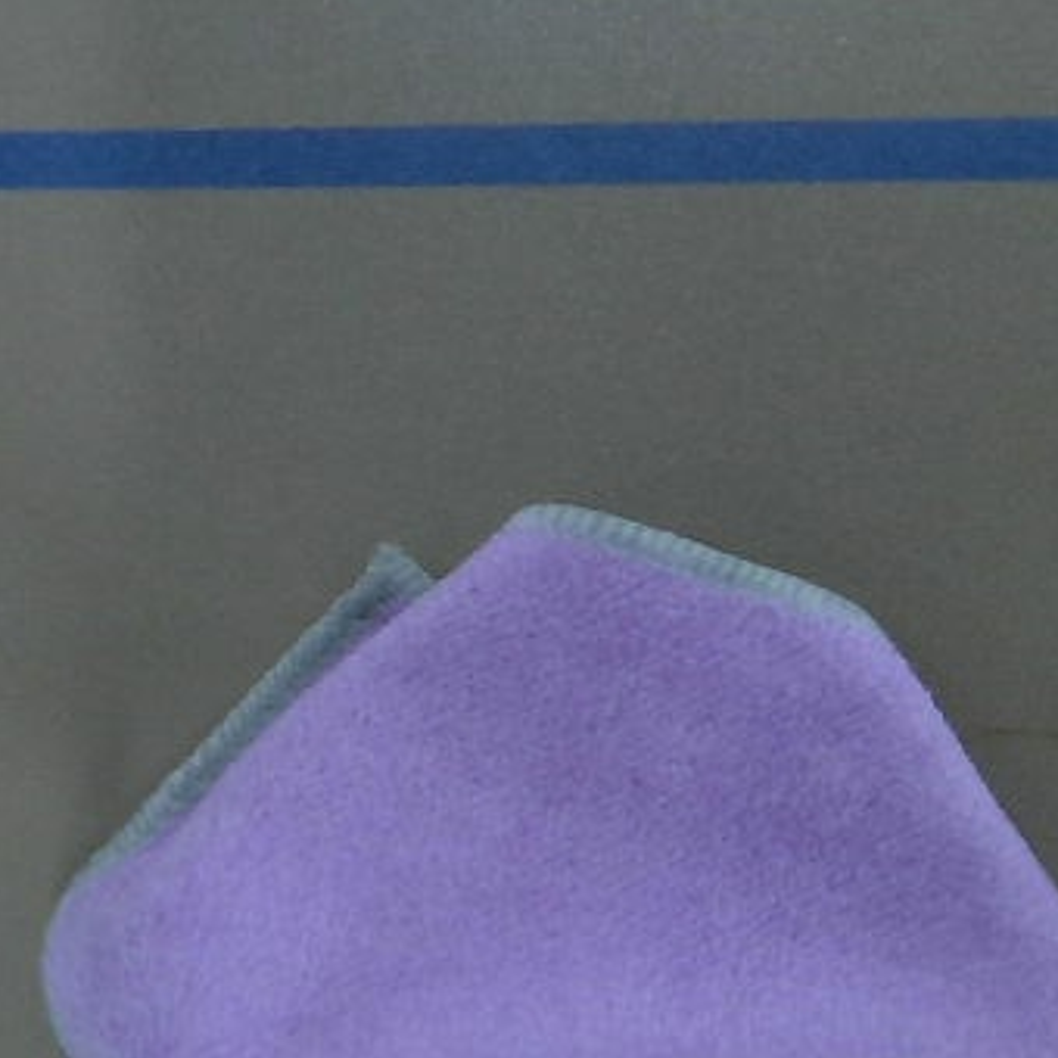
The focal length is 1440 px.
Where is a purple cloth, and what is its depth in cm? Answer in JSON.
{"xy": [611, 925], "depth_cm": 21.1}
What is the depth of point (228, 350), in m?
0.248
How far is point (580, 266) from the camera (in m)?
0.240
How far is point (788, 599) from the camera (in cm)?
22.0
